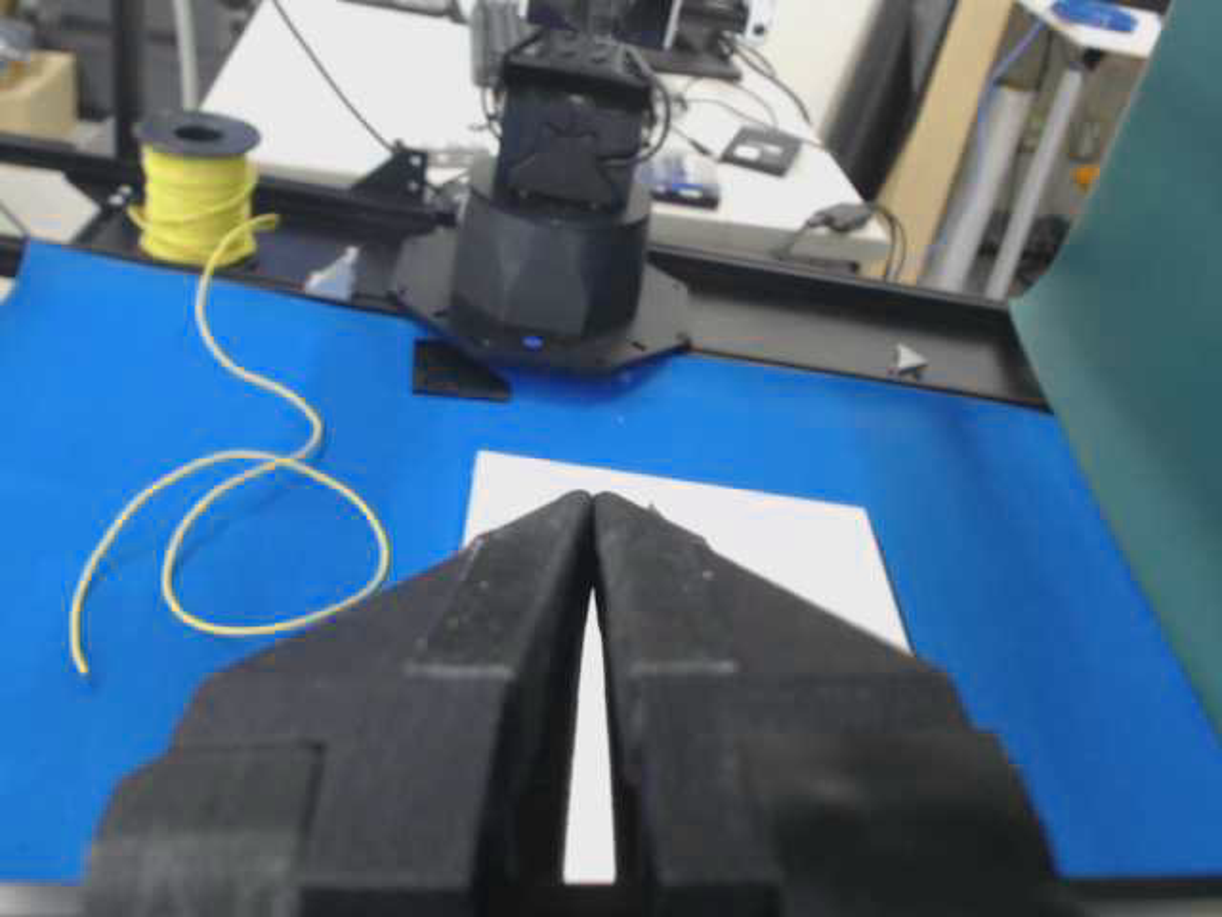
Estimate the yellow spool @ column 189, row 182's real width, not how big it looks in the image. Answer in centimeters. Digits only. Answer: 7.0
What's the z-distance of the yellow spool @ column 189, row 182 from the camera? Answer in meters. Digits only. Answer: 0.778
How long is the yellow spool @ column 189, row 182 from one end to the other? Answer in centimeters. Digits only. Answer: 10.5
